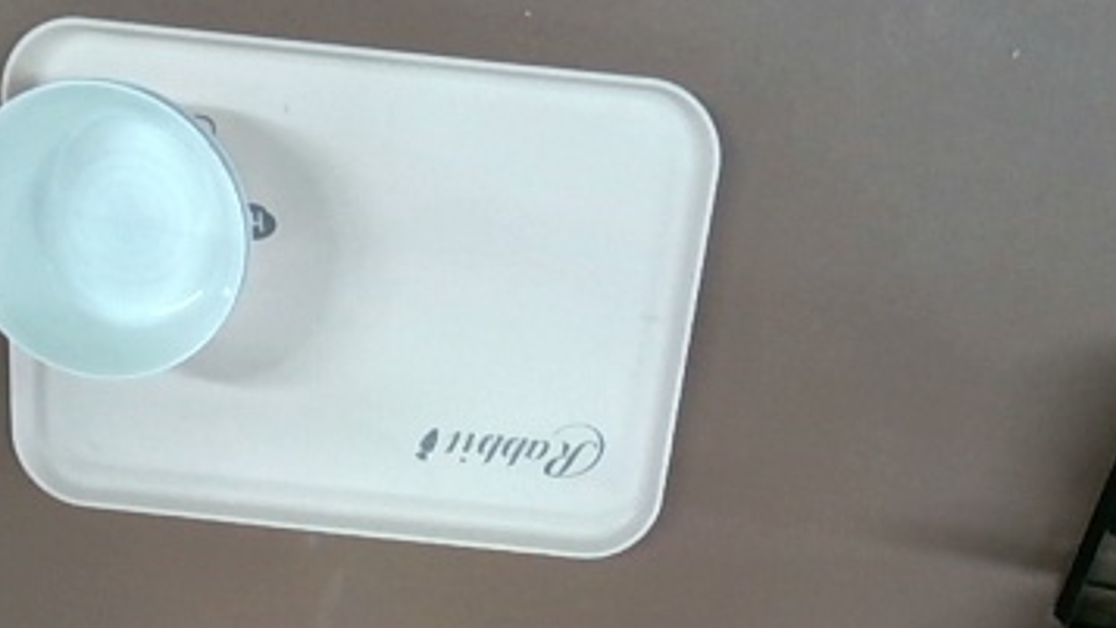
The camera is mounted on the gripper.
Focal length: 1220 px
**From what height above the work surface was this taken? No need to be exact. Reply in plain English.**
The camera is 0.54 m above the work surface.

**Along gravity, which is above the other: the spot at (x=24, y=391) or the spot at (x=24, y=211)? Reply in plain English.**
The one that's higher is the spot at (x=24, y=211).

